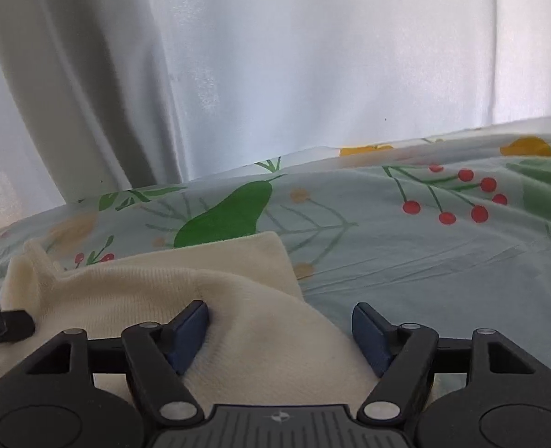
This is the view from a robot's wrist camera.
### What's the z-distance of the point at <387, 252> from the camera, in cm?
~19.2 centimeters

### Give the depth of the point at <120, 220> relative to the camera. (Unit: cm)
~26.9 centimeters

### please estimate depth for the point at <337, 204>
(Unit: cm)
~23.4 centimeters

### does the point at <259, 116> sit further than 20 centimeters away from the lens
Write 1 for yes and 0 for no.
1

